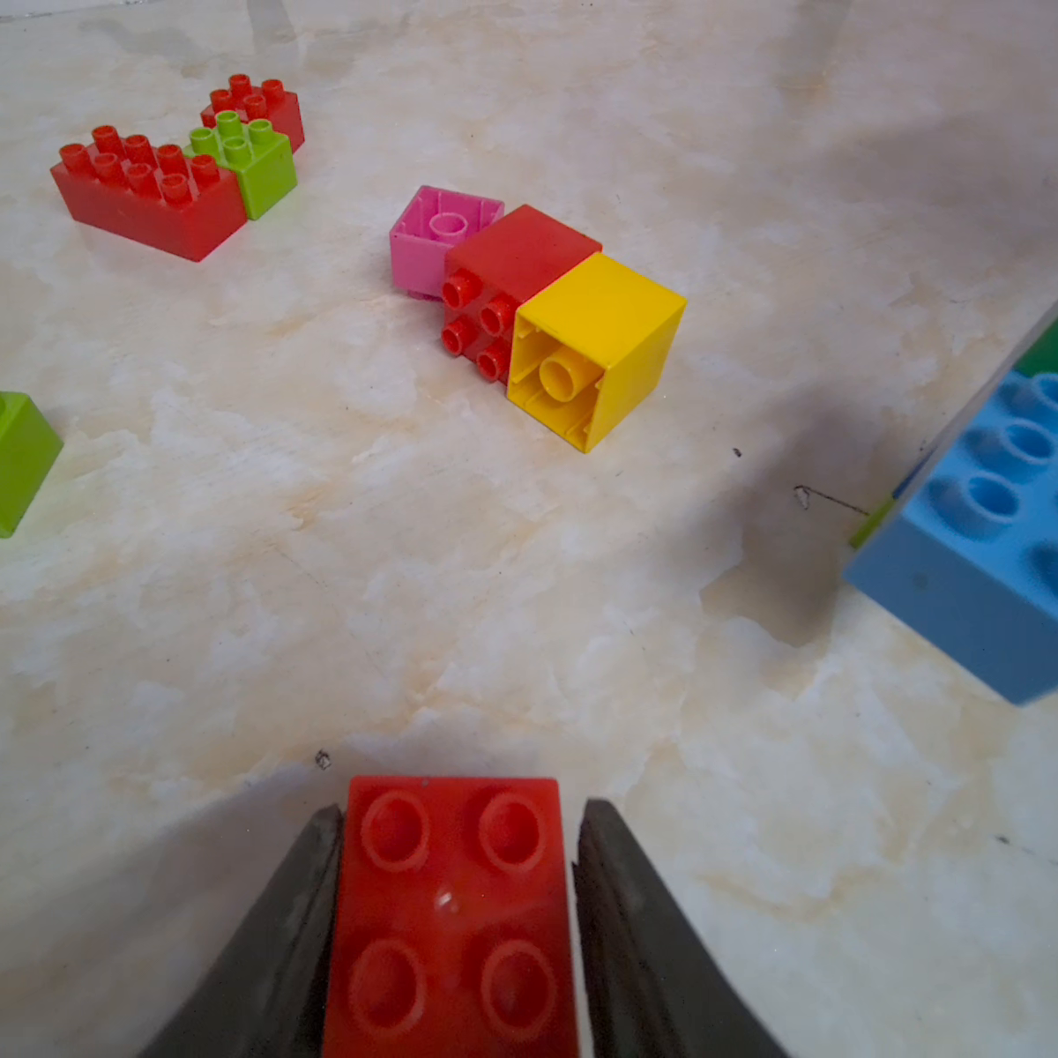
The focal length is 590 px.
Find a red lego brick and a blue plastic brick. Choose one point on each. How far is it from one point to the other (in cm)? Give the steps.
Red lego brick: at (450, 957), depth: about 7.4 cm
Blue plastic brick: at (1021, 553), depth: about 8.9 cm
Offset in the image plane: about 9.8 cm
Depth offset = 8.9 - 7.4 = 1.5 cm
Distance = sqrt(offset in the image plane^2 + depth offset^2) = sqrt(9.8^2 + 1.5^2) = 9.9 cm
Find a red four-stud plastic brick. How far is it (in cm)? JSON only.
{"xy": [274, 104], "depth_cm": 25.7}
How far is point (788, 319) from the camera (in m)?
0.213
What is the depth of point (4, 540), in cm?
15.2
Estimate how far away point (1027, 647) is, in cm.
8.9
